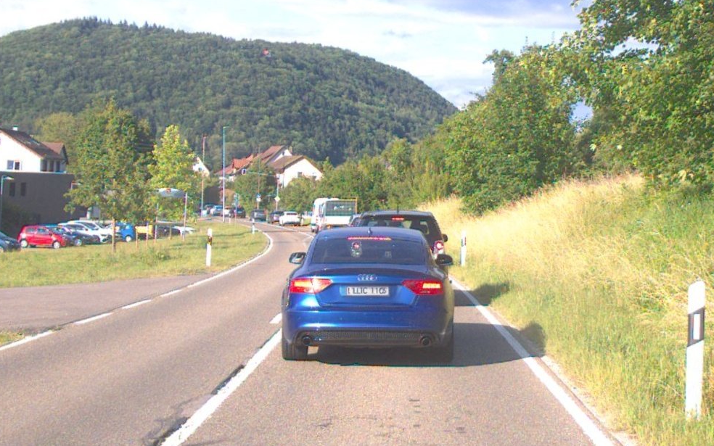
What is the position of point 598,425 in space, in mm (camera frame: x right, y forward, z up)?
(1800, 8654, -1441)

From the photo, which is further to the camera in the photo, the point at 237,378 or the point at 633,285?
the point at 633,285

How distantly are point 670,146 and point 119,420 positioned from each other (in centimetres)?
1821

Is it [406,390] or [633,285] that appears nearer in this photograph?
[406,390]

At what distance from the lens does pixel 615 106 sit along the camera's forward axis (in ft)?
77.2

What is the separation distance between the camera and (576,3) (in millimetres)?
24445

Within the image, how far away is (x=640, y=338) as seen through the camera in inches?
494

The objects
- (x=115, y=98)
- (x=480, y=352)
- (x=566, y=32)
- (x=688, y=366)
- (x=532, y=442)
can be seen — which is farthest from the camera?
(x=115, y=98)

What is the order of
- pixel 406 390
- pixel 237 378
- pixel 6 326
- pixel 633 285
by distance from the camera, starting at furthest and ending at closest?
pixel 633 285, pixel 6 326, pixel 237 378, pixel 406 390

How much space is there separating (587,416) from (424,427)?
1324mm

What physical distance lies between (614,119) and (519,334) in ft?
43.6

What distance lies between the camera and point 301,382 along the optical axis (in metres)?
10.9

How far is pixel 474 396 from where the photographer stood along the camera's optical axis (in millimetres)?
10005

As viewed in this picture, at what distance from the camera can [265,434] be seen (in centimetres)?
836

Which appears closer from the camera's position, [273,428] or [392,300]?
[273,428]

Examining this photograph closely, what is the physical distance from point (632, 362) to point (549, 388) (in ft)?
2.68

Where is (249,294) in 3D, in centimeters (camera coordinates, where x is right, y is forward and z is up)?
(-207, 2302, -133)

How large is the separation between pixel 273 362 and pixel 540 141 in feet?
147

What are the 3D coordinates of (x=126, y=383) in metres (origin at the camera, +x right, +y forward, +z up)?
(-2.06, 10.70, -1.37)

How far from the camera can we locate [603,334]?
13615mm

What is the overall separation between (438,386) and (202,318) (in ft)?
24.7

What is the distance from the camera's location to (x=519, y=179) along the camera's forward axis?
185 ft

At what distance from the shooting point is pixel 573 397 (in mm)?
10019
